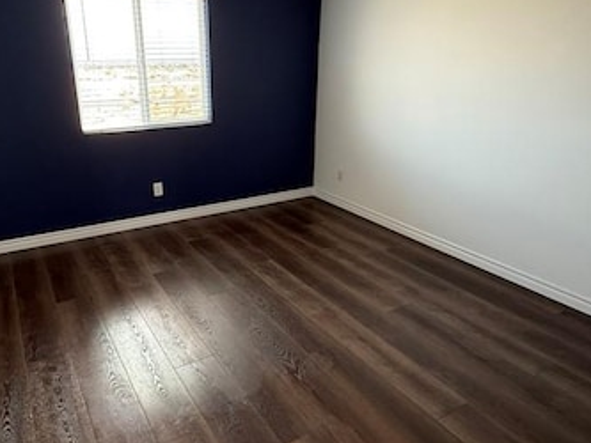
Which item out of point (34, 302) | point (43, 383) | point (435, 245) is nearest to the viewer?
point (43, 383)

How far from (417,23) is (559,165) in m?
1.47

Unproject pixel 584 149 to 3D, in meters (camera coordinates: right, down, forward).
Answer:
(1.64, -0.42, 2.78)

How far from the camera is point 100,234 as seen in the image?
3793 millimetres

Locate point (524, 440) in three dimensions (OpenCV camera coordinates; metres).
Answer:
(0.91, 0.88, 1.98)

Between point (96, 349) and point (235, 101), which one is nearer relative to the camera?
point (96, 349)

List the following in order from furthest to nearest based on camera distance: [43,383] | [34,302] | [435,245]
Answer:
[435,245] → [34,302] → [43,383]

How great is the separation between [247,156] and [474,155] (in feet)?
6.69

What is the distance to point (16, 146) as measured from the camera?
129 inches

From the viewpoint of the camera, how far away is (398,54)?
3752mm

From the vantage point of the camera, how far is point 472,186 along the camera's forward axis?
3410 millimetres

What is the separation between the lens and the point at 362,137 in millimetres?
4245

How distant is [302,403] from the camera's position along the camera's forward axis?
2102 millimetres

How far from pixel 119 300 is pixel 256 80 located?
2.39 m

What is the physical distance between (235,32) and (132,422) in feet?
10.6

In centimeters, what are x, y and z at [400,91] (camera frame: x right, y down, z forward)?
(84, -106, 381)

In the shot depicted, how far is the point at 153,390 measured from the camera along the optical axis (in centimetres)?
213

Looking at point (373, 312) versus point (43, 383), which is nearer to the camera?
point (43, 383)

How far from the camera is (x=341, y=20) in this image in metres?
4.19

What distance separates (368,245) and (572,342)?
1542mm

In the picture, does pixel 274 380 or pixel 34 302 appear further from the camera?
pixel 34 302

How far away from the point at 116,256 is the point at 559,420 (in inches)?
113

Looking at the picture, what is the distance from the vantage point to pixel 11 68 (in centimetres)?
310
